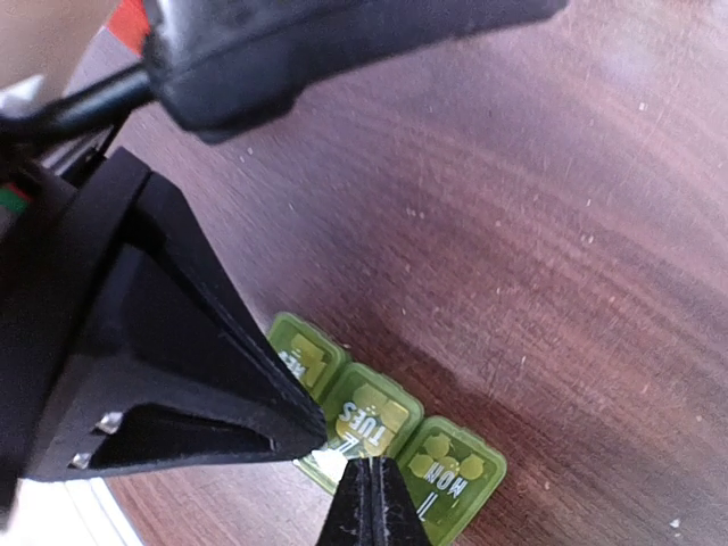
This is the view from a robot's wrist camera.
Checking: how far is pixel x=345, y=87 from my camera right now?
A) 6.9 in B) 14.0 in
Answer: A
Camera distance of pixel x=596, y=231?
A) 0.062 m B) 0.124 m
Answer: B
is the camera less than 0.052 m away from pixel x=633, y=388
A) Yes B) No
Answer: B
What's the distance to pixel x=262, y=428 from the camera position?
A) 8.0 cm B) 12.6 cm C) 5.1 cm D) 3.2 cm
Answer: A
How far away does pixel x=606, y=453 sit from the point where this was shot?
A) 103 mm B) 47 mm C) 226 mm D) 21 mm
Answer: A
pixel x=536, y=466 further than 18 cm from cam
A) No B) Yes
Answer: A
